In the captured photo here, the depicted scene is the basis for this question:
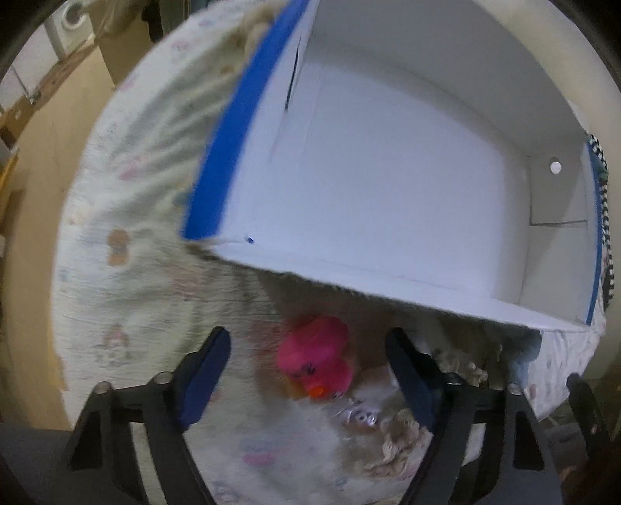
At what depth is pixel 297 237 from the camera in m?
0.157

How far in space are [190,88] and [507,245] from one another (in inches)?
14.18

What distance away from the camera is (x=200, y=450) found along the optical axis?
111 mm

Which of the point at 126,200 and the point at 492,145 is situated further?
the point at 492,145

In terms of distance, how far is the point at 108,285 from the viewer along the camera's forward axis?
12.0 centimetres

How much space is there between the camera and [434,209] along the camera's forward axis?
175mm

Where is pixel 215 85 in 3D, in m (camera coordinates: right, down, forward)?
(-0.085, -0.165, 0.163)

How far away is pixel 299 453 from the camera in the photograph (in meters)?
0.126

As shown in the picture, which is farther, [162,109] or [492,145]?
[492,145]

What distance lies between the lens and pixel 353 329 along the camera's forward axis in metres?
0.155

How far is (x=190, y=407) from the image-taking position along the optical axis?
6.3 cm

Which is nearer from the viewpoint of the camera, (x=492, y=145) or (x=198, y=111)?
(x=198, y=111)

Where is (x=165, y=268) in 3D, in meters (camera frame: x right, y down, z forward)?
(-0.091, 0.002, 0.133)

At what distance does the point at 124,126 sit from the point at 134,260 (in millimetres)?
129

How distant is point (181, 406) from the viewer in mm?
58

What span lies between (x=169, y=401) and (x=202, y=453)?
102 mm

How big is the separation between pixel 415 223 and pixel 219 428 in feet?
0.669

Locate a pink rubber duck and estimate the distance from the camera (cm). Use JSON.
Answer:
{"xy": [314, 357], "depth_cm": 11.8}

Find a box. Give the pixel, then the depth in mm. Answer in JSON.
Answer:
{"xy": [388, 186], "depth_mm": 168}

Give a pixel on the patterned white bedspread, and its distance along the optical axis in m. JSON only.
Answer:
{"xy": [128, 217], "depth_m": 0.131}
